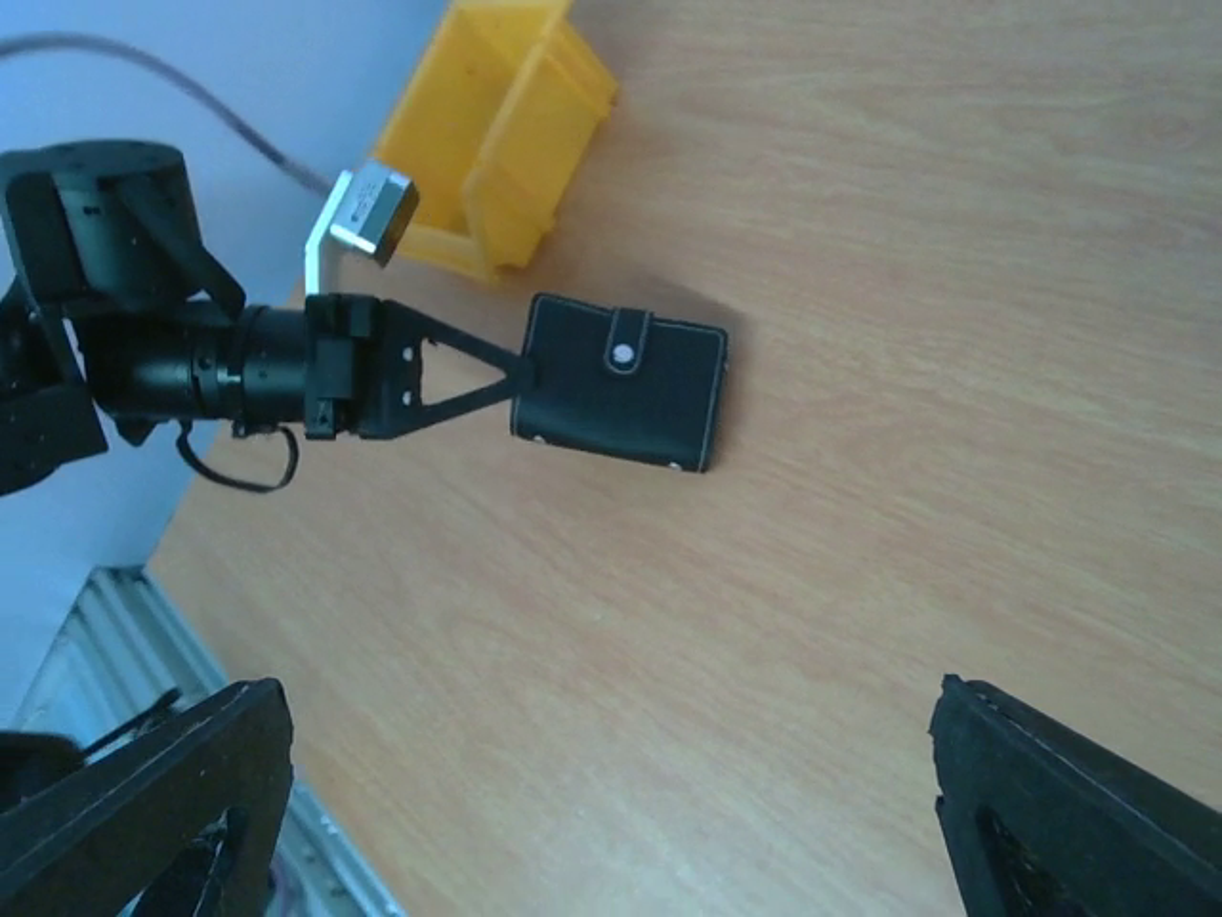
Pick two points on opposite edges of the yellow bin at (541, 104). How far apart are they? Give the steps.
Actual size ≈ 13.5 cm
Edges: (407, 88), (574, 172)
Apparent size = √((574 − 407)² + (172 − 88)²) = 187 px
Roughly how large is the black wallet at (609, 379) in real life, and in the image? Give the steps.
Actual size ≈ 9.7 cm
Edges: (533, 365), (719, 401)
Apparent size = √((719 − 533)² + (401 − 365)²) = 189 px
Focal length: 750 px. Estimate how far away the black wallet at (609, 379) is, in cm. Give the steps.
Depth = focal length × actual size / apparent size = 750 × 9.7 / 189 = 38.5 cm
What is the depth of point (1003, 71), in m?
0.374
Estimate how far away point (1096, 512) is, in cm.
29.6
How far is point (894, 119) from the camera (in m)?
0.400
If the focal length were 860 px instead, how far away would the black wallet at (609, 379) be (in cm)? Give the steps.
Depth = focal length × actual size / apparent size = 860 × 9.7 / 189 = 44.1 cm
